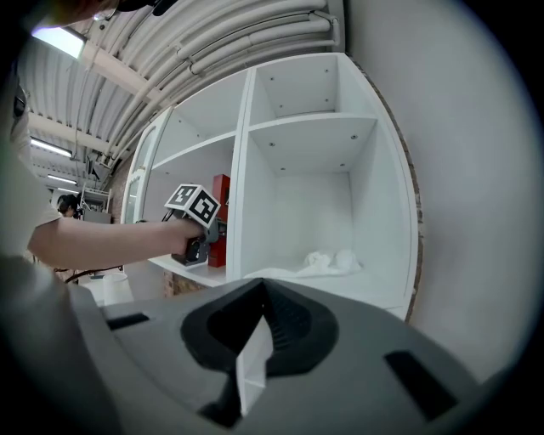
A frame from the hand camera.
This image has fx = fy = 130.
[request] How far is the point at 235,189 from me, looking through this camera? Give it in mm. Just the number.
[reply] 229
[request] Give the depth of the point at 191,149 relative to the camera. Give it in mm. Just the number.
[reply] 293
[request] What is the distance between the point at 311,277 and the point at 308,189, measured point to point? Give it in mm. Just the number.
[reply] 296
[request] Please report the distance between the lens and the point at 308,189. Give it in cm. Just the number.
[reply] 41.8
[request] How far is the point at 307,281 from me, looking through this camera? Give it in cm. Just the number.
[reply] 20.0
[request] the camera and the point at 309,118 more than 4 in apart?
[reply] Yes
